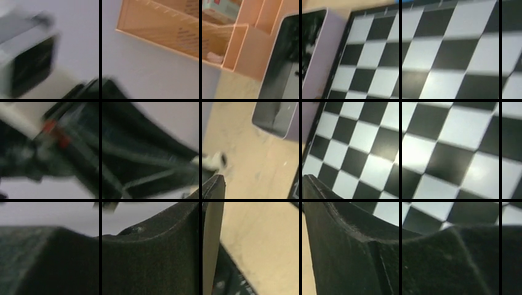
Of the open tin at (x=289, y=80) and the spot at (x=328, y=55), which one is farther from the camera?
The open tin at (x=289, y=80) is the farther one.
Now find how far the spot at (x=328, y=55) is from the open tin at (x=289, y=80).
~115 mm
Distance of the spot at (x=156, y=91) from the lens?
Its depth is about 722 mm.
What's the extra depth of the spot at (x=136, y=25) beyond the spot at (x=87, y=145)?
Something like 433 mm.
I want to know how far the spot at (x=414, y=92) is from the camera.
Its depth is about 267 mm.
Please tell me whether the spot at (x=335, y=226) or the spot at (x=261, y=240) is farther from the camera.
The spot at (x=261, y=240), it's more distant.
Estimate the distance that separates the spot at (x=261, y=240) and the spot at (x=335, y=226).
415 mm
